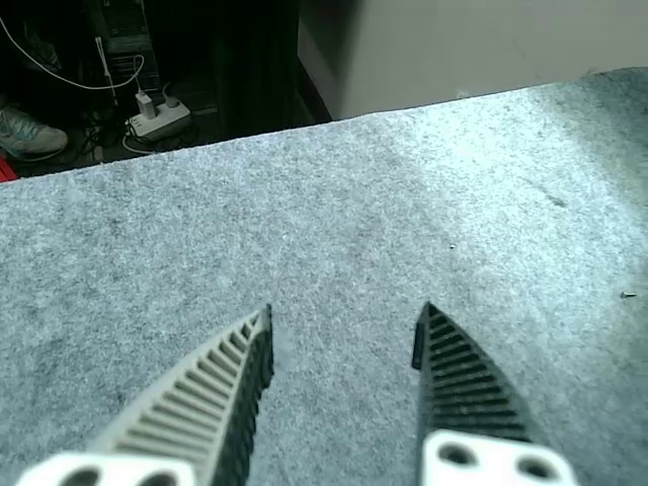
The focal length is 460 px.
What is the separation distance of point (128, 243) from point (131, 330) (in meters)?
0.05

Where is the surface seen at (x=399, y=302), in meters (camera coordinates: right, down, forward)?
(0.046, 0.034, 0.254)

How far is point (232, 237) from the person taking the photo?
25.8 centimetres

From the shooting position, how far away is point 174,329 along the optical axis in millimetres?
228

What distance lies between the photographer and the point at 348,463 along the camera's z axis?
211mm

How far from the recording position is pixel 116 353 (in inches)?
8.65

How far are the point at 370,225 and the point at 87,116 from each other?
3.498 feet

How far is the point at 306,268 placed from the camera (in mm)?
256

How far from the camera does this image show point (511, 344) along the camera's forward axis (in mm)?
252

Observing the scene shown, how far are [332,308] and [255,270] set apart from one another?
46 mm

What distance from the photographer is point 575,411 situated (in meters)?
0.23

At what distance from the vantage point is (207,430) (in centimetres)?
8.5

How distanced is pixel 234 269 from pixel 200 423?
16.6 cm

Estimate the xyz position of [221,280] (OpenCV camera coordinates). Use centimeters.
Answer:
(-5.0, 2.1, 24.5)

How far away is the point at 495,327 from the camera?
0.840 ft

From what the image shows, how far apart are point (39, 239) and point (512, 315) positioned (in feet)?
0.86

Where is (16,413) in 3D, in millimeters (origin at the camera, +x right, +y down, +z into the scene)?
(-133, 77, 205)

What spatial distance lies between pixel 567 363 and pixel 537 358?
0.02m
